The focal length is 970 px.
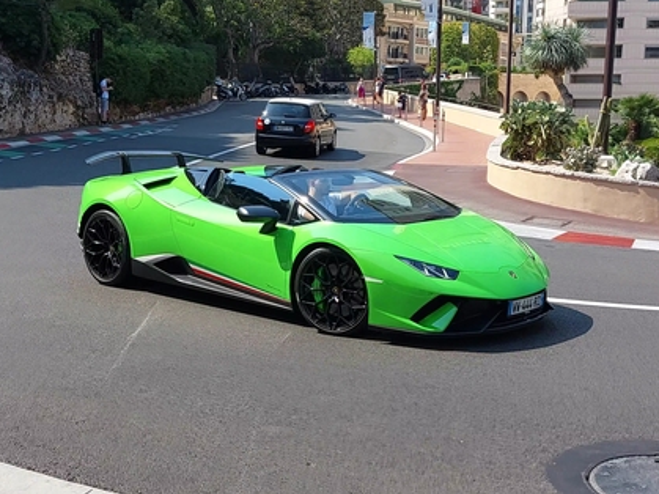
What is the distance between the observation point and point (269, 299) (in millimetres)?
7686

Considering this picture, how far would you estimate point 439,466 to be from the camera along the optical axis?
4.97m

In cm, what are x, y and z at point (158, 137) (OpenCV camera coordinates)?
(-529, -338, 3038)

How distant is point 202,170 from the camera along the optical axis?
28.8ft

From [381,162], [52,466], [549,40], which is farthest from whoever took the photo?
[549,40]

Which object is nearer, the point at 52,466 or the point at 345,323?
the point at 52,466

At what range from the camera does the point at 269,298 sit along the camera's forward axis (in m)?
7.68

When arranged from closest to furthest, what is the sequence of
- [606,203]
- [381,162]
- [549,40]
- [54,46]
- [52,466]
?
[52,466] → [606,203] → [381,162] → [54,46] → [549,40]

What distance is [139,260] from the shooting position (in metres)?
8.65

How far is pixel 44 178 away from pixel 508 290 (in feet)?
44.8

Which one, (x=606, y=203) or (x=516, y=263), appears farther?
(x=606, y=203)

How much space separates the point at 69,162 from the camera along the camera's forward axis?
2201 cm

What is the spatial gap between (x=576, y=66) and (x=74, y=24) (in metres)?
46.3

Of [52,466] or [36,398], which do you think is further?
[36,398]

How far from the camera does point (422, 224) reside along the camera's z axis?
765 centimetres

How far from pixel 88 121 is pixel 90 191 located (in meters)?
29.1

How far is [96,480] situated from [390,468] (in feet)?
4.80

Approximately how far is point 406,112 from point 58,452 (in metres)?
49.0

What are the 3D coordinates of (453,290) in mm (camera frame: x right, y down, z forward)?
(879, 306, 6839)

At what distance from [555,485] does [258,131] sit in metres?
21.5

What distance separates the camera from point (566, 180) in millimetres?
15906

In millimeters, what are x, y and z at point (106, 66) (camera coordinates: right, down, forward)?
(-8945, -7231, 39536)

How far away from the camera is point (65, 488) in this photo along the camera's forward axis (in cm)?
478
